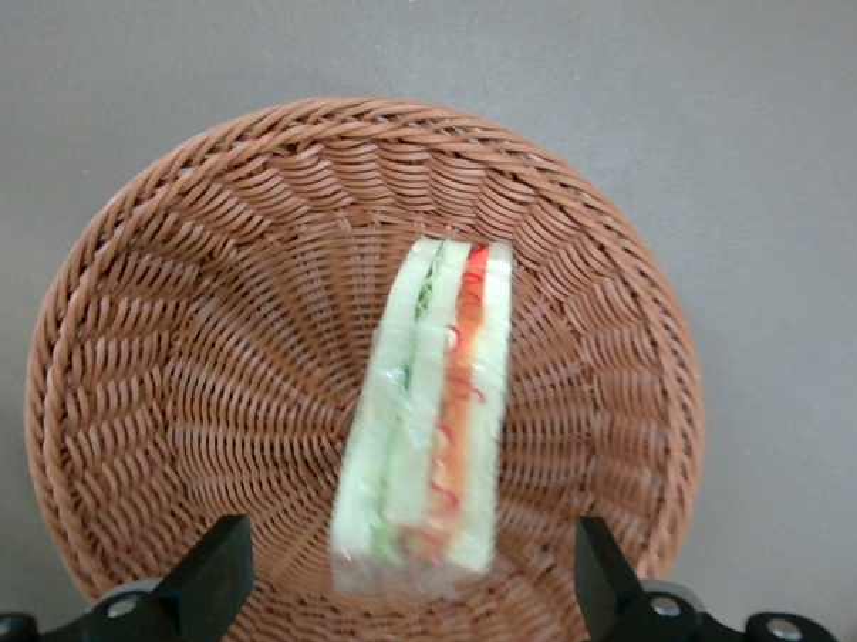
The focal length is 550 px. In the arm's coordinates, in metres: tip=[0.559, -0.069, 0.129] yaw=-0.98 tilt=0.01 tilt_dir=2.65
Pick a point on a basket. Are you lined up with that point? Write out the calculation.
Basket: pixel (185, 355)
Where the gripper would land: (420, 509)
Gap right in the picture ≈ -0.126 m
Gap up in the picture ≈ 0.029 m
Picture right, in the arm's axes = (cos(yaw), sin(yaw)) = (cos(-0.98), sin(-0.98)) = (0.557, -0.830)
Picture up, in the arm's axes = (-sin(yaw), cos(yaw)) = (0.830, 0.557)
Move = gap right × picture right + gap up × picture up = -0.126 × (0.557, -0.830) + 0.029 × (0.830, 0.557) = (-0.046, 0.121) m
Target = tip + move = (0.559, -0.069) + (-0.046, 0.121) = (0.513, 0.052) m
Distance to move = √((-0.046)² + 0.121²) = 0.129 m
Lined up (within 0.02 m)? 0.129 ≥ 0.02, so no
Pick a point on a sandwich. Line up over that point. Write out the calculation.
Sandwich: pixel (428, 414)
Where the gripper would land: (420, 509)
Gap right in the picture ≈ 0.001 m
Gap up in the picture ≈ 0.023 m
Picture right, in the arm's axes = (cos(yaw), sin(yaw)) = (cos(-0.98), sin(-0.98)) = (0.557, -0.830)
Picture up, in the arm's axes = (-sin(yaw), cos(yaw)) = (0.830, 0.557)
Move = gap right × picture right + gap up × picture up = 0.001 × (0.557, -0.830) + 0.023 × (0.830, 0.557) = (0.020, 0.012) m
Target = tip + move = (0.559, -0.069) + (0.020, 0.012) = (0.579, -0.057) m
Distance to move = √(0.020² + 0.012²) = 0.023 m
Lined up already (within 0.02 m)? 0.023 ≥ 0.02, so no
